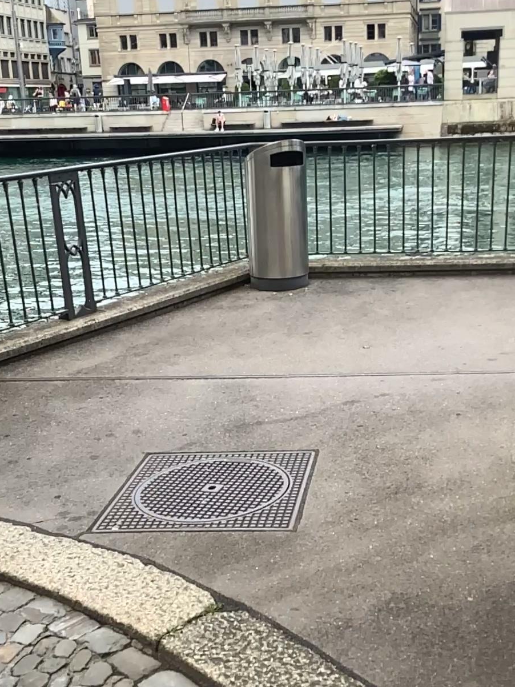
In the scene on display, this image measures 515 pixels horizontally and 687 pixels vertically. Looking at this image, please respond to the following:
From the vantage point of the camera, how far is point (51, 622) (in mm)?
2911

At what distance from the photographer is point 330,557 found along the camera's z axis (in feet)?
10.2

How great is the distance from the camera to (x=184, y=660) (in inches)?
104

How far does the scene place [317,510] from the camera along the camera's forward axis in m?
3.46

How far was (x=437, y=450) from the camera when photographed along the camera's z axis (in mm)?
3900

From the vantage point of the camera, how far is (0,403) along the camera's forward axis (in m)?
4.96

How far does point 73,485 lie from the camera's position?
3883 mm

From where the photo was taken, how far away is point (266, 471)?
12.6 ft

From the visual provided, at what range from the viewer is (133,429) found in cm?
444
